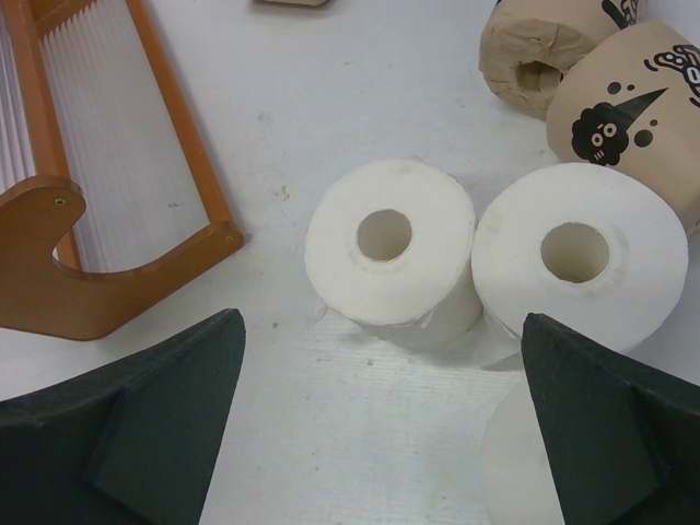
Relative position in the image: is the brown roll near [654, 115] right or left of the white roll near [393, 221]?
right

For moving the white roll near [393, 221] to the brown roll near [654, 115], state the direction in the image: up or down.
up

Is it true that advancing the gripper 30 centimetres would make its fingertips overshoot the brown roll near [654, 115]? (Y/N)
Y

